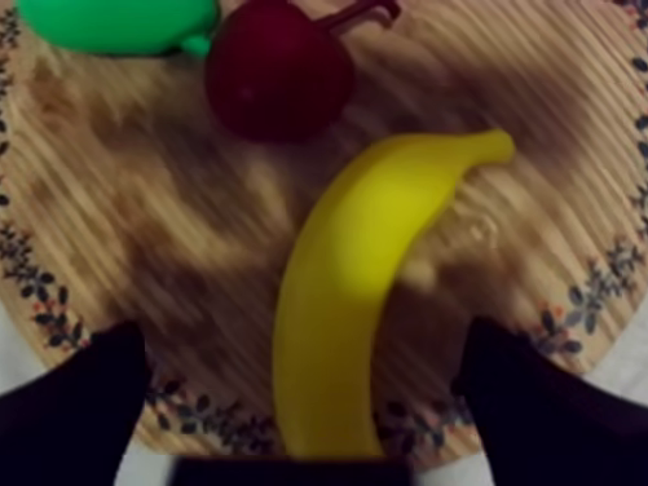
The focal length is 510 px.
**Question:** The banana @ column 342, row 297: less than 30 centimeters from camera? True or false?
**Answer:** True.

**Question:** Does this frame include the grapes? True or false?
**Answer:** False.

